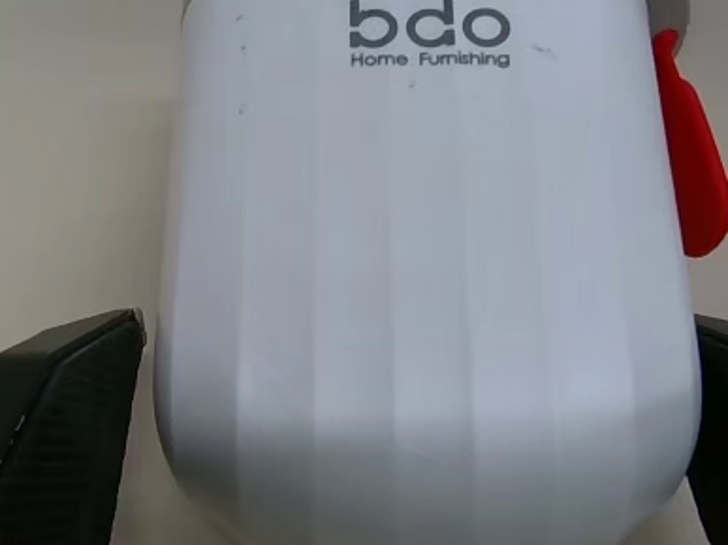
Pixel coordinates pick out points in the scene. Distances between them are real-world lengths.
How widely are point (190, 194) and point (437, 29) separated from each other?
3.5 centimetres

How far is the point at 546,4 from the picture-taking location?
3.58 inches

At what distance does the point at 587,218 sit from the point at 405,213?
0.065ft

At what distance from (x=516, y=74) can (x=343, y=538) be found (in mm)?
55

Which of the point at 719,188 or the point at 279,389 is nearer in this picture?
the point at 279,389

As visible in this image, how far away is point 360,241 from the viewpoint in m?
0.08

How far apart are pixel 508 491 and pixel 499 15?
0.181 feet

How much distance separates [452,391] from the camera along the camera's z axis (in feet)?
0.23

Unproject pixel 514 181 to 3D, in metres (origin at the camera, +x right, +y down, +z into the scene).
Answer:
(0.016, -0.010, 0.080)

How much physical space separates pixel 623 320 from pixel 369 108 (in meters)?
0.04

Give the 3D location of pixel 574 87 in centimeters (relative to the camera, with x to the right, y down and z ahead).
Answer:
(2.4, -2.1, 8.7)

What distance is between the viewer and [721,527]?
8.3cm

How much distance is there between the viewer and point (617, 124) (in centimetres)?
8.6

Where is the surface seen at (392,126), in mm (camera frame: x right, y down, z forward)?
(3, -16, 82)

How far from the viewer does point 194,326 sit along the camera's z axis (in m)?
0.07

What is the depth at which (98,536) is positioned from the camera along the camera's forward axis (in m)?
0.08

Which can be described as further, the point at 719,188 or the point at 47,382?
the point at 719,188

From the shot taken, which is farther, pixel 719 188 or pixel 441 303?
pixel 719 188

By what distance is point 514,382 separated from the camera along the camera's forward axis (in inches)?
2.80

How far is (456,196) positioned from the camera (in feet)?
0.26

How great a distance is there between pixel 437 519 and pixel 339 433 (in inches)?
0.50
